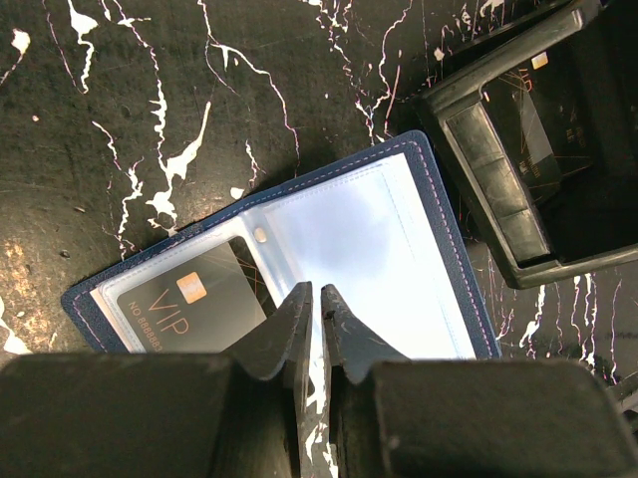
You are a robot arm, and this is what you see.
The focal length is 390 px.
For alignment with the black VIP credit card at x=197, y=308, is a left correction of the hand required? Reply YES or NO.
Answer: YES
